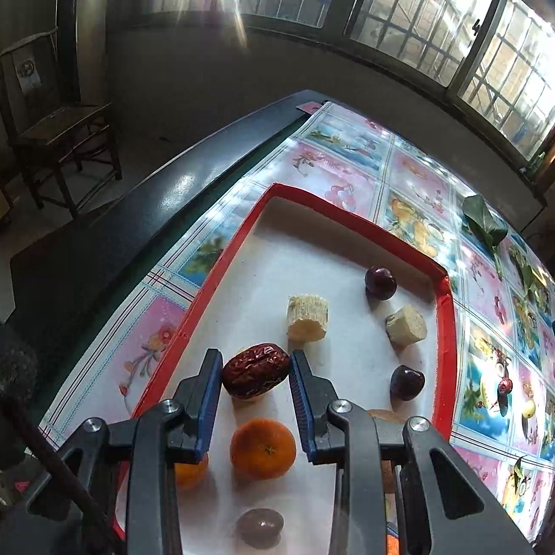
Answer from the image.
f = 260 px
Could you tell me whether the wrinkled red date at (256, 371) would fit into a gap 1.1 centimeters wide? no
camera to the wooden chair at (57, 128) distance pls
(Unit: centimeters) 73.4 centimeters
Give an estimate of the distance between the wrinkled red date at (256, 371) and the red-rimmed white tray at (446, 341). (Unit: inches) 7.4 inches
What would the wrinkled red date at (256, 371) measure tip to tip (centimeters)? 3.1 centimeters
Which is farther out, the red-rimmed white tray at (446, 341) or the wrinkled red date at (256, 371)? the red-rimmed white tray
